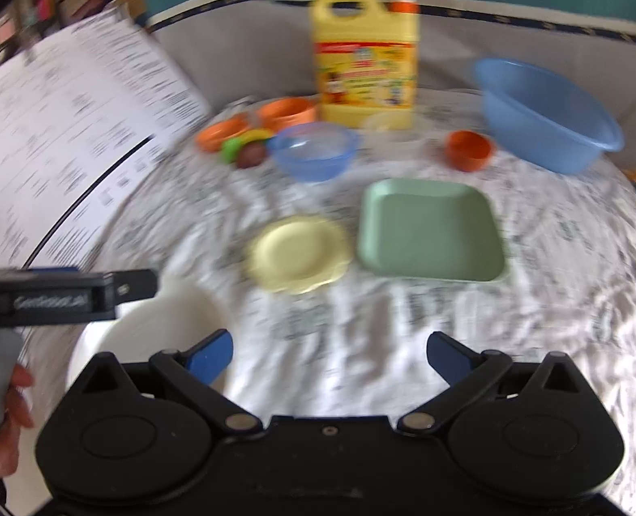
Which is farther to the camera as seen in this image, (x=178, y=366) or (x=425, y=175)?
(x=425, y=175)

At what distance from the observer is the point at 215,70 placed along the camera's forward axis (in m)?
0.589

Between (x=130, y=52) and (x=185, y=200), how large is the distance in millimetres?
509

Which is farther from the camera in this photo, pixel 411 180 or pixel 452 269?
pixel 411 180

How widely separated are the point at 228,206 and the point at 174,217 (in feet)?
0.265

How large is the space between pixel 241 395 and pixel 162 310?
0.118 metres

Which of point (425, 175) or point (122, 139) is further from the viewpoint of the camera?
point (122, 139)

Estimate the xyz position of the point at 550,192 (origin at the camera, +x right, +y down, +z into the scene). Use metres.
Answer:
(0.313, -0.090, 0.311)

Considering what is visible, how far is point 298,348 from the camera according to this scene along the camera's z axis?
22.7 cm

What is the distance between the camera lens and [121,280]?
0.141 meters

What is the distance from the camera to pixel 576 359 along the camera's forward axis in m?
0.176

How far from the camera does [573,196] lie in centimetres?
30.0

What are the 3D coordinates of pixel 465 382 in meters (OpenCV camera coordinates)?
(0.039, 0.033, 0.068)

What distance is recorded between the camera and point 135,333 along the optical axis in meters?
0.249

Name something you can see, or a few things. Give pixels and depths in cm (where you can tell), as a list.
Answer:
- big blue basin (544,115)
- yellow scalloped plate (297,255): 28.8 cm
- green square plate (429,228): 29.4 cm
- small orange-red bowl (467,149): 35.9 cm
- clear blue bowl (313,153)

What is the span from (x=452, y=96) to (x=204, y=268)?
0.500 meters

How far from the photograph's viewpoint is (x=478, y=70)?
0.353 m

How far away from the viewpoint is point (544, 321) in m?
0.207
